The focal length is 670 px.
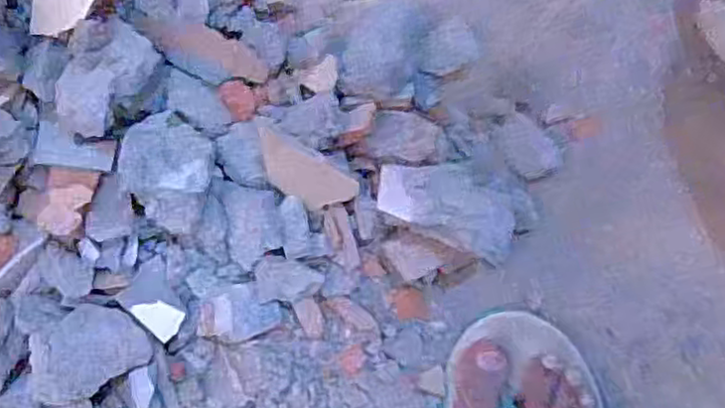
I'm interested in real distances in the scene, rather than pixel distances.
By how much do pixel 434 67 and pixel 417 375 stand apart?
21.2 cm

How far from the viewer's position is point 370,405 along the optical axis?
479 millimetres

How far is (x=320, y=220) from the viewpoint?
457mm

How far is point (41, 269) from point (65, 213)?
4.7 centimetres

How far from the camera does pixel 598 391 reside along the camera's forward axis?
507 mm

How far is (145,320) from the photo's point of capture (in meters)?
0.424

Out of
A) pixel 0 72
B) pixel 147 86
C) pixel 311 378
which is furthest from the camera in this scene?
pixel 311 378

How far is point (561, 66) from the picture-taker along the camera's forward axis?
498 millimetres

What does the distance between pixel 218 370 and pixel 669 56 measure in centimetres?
38.1

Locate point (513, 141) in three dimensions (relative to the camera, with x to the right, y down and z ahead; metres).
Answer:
(0.103, -0.045, 0.496)

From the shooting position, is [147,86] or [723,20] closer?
[147,86]

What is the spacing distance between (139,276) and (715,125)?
0.411 meters

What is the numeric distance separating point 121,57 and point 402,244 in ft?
0.720

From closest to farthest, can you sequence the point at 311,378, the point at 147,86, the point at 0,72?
1. the point at 0,72
2. the point at 147,86
3. the point at 311,378

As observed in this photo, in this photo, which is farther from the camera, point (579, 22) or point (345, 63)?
point (579, 22)

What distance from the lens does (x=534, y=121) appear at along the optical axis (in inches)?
19.51

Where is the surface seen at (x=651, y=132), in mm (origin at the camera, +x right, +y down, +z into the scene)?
(198, -52, 511)

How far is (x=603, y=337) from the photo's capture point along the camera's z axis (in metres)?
0.514

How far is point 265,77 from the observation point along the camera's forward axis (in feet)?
1.464

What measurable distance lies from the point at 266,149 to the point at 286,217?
47 mm

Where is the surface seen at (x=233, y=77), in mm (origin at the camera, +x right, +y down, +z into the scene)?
(-85, -84, 436)

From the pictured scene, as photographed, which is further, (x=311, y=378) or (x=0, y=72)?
(x=311, y=378)

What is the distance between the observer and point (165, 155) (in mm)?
393
